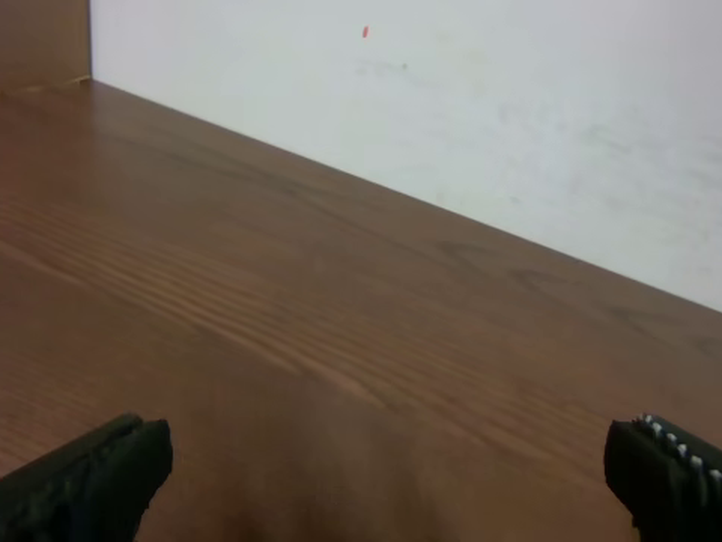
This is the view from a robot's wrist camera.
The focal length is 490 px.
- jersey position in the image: no jersey in view
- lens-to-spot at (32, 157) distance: 47.3 cm
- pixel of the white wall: (539, 121)
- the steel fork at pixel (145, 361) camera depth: not in this picture
